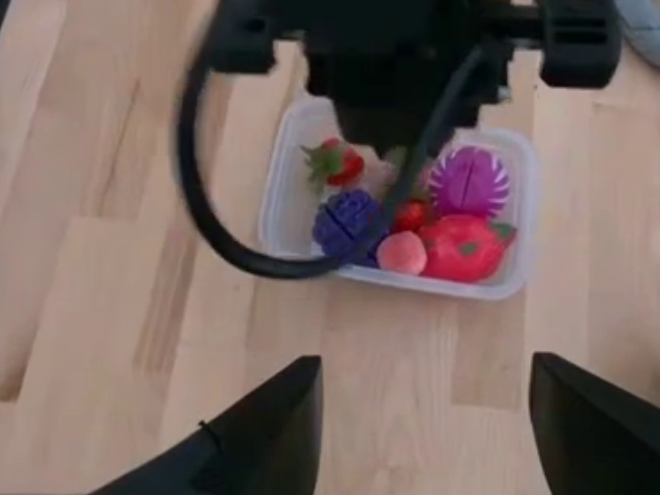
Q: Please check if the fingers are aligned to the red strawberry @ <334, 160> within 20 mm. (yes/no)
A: no
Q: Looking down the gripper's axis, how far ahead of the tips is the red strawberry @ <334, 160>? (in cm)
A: 30.3
